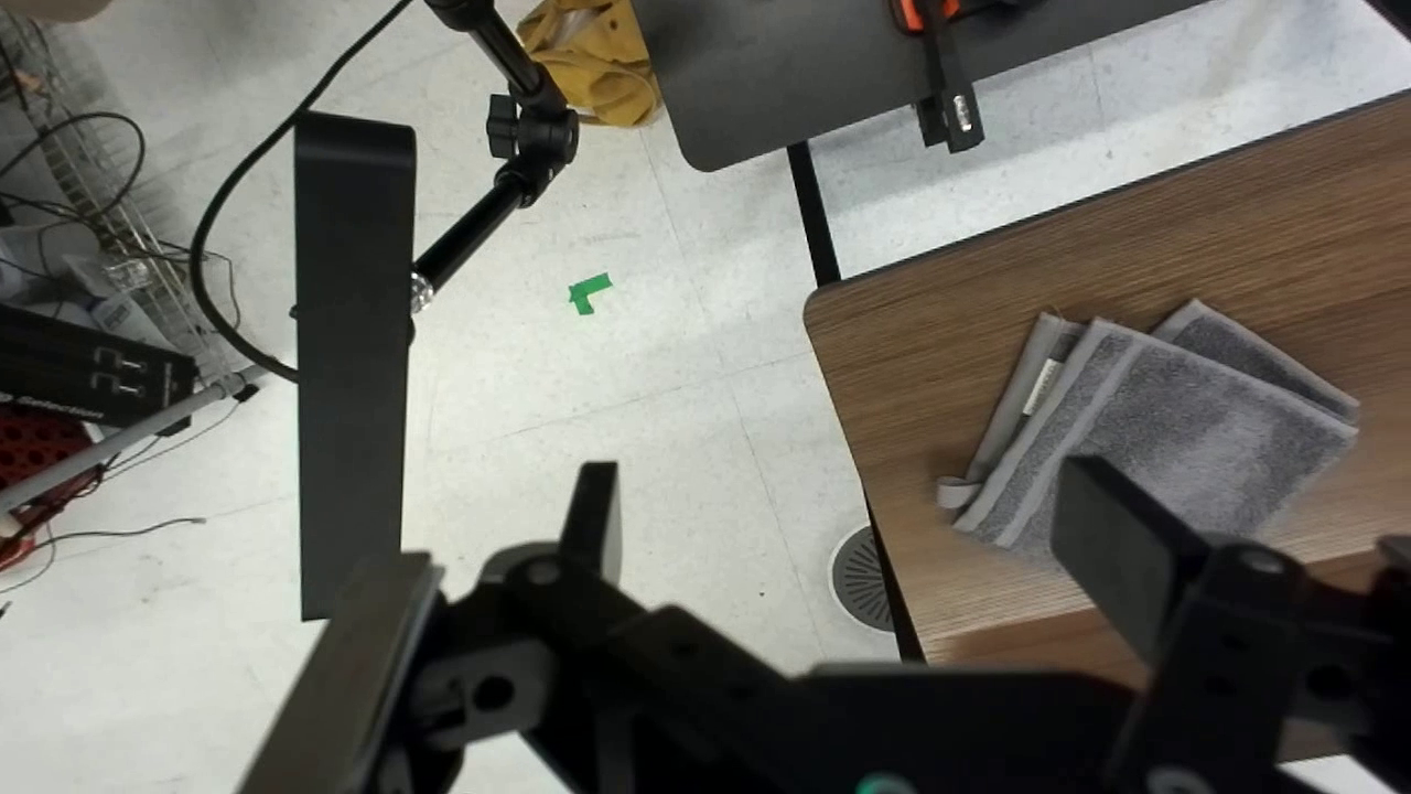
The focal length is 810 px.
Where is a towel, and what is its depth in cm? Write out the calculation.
Position in the image: (1221, 439)
Edge pixels: (1049, 392), (1255, 532)
Size in the image = sqrt((1255 - 1049)^2 + (532 - 392)^2) = 249 px
Real size: about 17.1 cm
Depth = focal length * real size / size in the image = 810 * 17.1 / 249 = 55.6 cm
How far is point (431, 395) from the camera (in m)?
1.502
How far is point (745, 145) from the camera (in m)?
0.538
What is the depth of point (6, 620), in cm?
193.6
